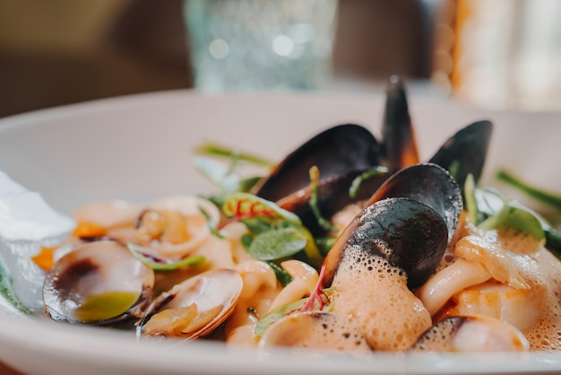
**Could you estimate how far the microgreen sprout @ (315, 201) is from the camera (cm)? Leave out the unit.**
33.8

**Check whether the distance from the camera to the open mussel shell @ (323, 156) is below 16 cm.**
No.

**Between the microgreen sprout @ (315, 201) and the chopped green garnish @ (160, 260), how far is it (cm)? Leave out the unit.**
6.2

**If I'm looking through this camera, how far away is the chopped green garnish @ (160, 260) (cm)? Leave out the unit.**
33.8

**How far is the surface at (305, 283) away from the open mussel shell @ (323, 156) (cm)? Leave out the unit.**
7.0

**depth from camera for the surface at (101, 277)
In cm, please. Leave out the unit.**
31.7

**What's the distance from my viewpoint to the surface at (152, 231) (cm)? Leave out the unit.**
35.7

